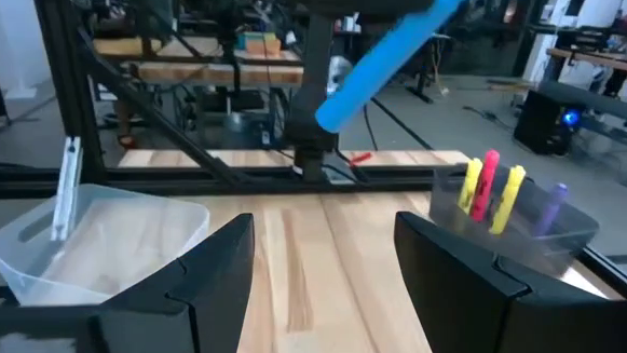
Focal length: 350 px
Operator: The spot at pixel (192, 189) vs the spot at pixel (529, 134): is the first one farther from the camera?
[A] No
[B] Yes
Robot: [A] No
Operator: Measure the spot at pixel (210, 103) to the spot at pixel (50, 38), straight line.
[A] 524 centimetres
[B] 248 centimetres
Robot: [B] 248 centimetres
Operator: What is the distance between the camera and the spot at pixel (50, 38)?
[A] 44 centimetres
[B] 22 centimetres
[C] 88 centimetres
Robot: [A] 44 centimetres
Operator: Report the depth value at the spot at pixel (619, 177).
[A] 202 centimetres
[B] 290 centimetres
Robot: [B] 290 centimetres
